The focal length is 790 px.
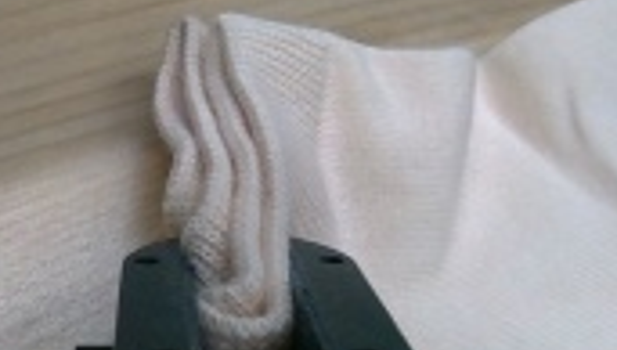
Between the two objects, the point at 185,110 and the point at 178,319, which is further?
the point at 185,110

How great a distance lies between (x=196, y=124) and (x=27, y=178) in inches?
1.30

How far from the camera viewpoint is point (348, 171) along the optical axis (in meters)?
0.12

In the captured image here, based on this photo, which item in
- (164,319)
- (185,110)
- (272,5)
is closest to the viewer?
(164,319)

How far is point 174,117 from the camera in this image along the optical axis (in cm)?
11.5

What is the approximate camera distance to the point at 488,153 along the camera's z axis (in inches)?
5.62

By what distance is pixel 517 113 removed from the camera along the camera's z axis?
0.15 m

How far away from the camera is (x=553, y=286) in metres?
0.13

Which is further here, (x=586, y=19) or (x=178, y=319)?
(x=586, y=19)

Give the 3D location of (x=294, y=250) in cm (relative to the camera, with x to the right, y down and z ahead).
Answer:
(-0.2, 1.0, 10.0)

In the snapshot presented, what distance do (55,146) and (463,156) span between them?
67mm

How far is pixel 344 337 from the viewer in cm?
8.1

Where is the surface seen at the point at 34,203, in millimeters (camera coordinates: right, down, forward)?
(-43, 4, 120)

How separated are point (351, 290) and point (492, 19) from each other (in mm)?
106

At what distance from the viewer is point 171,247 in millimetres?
98

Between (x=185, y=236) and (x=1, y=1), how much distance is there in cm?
7.1

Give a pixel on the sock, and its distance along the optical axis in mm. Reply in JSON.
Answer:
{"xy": [550, 189], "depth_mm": 142}

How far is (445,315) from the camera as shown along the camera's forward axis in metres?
0.12
